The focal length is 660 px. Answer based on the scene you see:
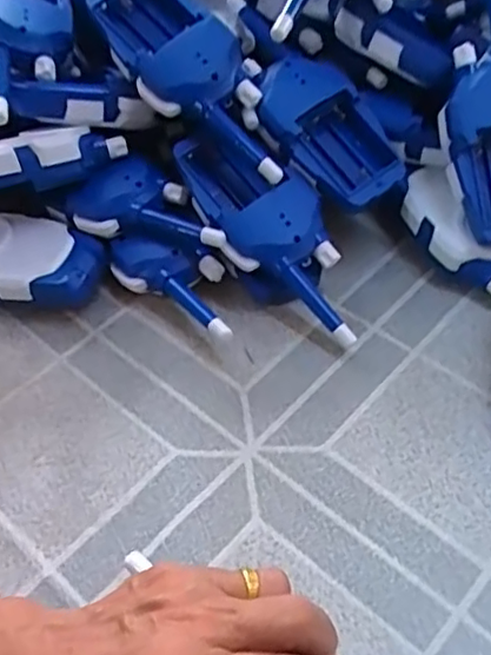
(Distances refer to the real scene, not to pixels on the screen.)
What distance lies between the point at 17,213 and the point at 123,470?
19.1cm

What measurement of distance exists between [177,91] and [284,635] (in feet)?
0.98

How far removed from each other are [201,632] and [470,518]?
15.9 cm

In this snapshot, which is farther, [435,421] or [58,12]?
[58,12]

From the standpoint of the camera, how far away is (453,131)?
15.02 inches

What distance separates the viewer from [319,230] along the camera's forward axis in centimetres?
40.2

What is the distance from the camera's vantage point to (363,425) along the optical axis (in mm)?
368

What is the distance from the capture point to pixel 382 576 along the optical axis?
316mm

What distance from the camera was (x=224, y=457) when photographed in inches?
14.27

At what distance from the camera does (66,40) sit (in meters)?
0.41

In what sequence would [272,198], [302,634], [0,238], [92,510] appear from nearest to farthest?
[302,634], [92,510], [272,198], [0,238]

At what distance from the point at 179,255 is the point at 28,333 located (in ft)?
0.36

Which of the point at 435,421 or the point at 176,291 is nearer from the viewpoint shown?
the point at 435,421

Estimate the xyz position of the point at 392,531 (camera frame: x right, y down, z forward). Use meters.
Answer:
(0.076, 0.105, 0.330)

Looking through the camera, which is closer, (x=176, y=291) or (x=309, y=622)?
(x=309, y=622)

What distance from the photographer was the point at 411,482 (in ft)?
1.13

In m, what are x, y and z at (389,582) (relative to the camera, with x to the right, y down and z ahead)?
(0.071, 0.126, 0.314)

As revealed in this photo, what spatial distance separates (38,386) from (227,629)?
20.9 cm

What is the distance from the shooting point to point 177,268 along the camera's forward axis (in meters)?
0.41

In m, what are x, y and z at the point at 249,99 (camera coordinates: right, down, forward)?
(0.002, -0.133, 0.396)

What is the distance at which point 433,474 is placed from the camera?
346 millimetres

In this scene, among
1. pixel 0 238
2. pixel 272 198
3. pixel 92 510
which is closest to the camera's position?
pixel 92 510

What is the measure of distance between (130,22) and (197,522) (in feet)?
0.99
